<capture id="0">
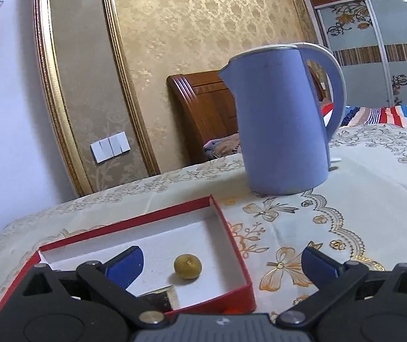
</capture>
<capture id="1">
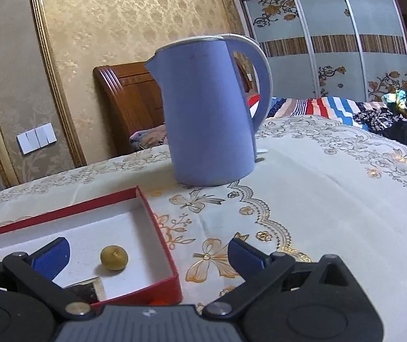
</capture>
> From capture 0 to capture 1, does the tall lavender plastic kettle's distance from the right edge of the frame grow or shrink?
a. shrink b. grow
b.
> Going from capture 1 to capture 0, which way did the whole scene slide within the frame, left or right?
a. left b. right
b.
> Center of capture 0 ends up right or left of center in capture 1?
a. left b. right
a.
